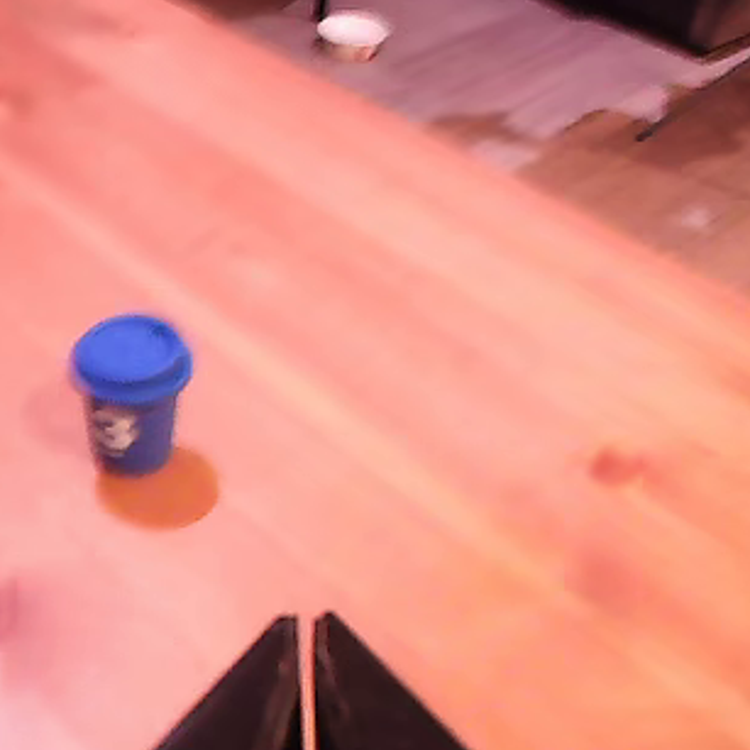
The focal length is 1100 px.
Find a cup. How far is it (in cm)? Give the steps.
Pixel: (130, 357)
Edge pixels: (120, 315), (156, 468)
Size in the image = √((156 − 120)² + (468 − 315)²) = 157 px
Physical size ≈ 4.8 cm
Distance from the camera = focal length × physical size ÷ size in the image = 1100 × 4.8 ÷ 157 = 33.6 cm
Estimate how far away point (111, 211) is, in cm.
45.7
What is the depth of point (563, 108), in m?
2.17
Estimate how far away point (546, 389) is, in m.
0.39
